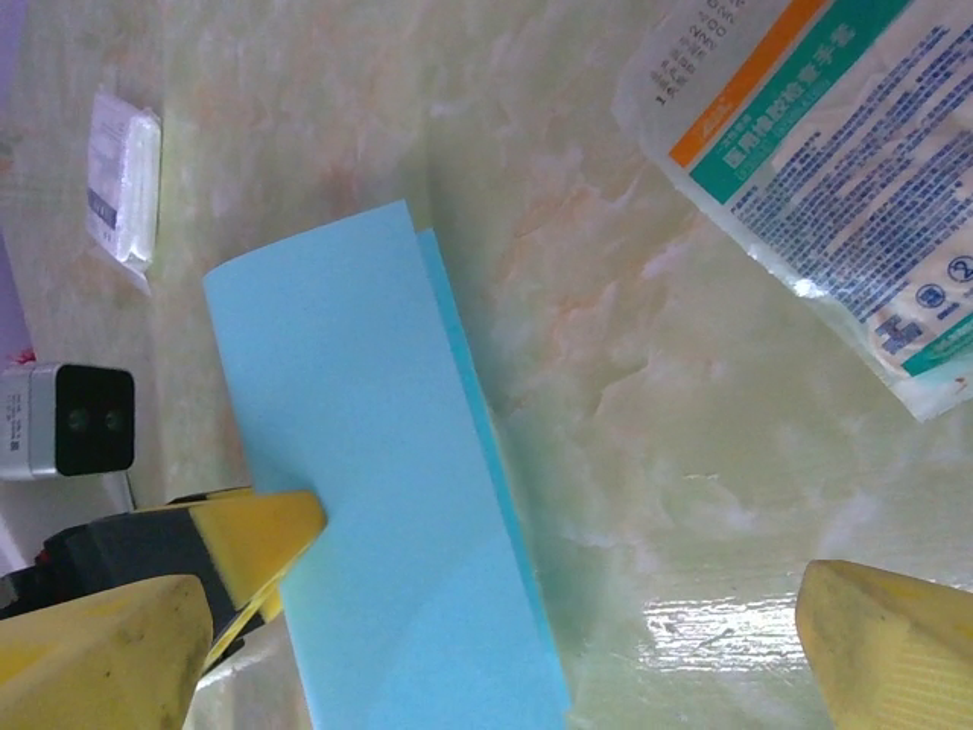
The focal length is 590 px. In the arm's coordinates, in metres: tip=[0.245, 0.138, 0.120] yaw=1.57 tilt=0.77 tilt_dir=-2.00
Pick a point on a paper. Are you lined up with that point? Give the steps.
Paper: at (417, 624)
Where the gripper would land if it went straight down: (743, 447)
Gap right in the picture ~ -0.088 m
Gap up in the picture ~ -0.065 m
Picture right, in the arm's axes = (cos(yaw), sin(yaw)) = (cos(1.57), sin(1.57)) = (0.001, 1.000)
Picture up, in the arm's axes = (-sin(yaw), cos(yaw)) = (-1.000, 0.001)
Move = gap right * picture right + gap up * picture up = -0.088 * (0.001, 1.000) + (-0.065) * (-1.000, 0.001) = (0.065, -0.088) m
Goal = tip + move = (0.245, 0.138) + (0.065, -0.088) = (0.310, 0.050) m
Distance to move = sqrt(0.065**2 + (-0.088)**2) = 0.109 m
Lined up (within 0.02 m)? 0.109 >= 0.02, so no
